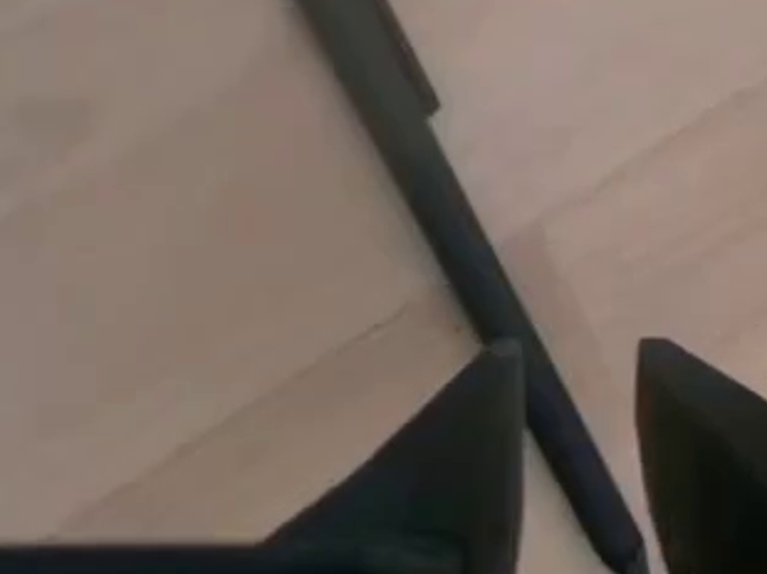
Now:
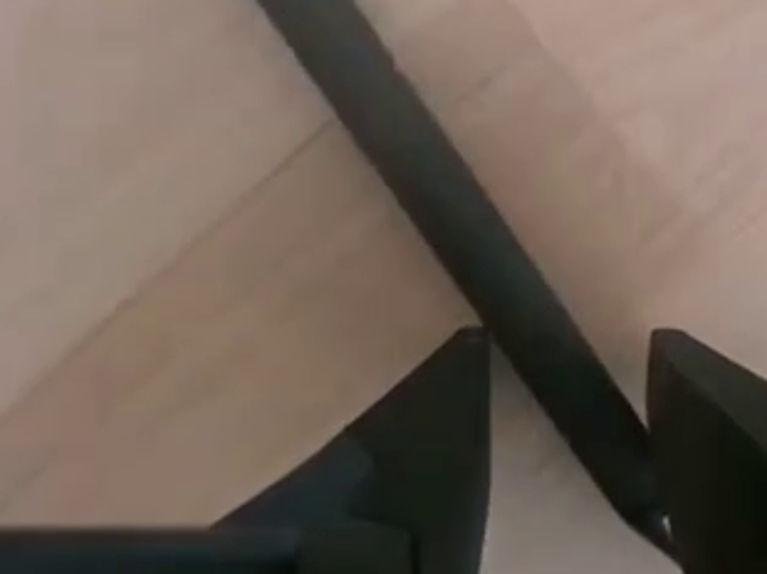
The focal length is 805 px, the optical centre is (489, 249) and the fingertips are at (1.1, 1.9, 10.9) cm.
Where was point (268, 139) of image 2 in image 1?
[371, 306]
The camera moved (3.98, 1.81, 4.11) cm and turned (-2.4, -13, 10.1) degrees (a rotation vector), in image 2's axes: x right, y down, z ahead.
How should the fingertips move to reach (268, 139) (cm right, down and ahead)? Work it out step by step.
Same point in image 1: (371, 306)
Lens distortion: small
With the camera's turn undone = (371, 306) rotated by (2.4, 13, -10.1) degrees = (563, 276)
Shift in x = 563 - 268 = 295 px
Pixels from centre = 563 - 489 = 74 px
Depth = (focal length * move right - pixels from centre * move ahead) / shift = (805 * 3.98 - 74 * 4.11) / 295 = (3203.9 - 304.14) / 295 = 2899.76 / 295 = 9.8 cm
Right of the camera = (x - centre x) * depth / focal length = (268 - 489) * 9.8 / 805 = -2.7 cm
Down from the camera = (y - centre y) * depth / focal length = (139 - 249) * 9.8 / 805 = -1.3 cm
Offset = (right, down, depth) - fingertips = (-2.7, -1.3, 9.8) - (1.1, 1.9, 10.9) = (-3.8, -3.2, -1.1) cm
Between the fingers? no
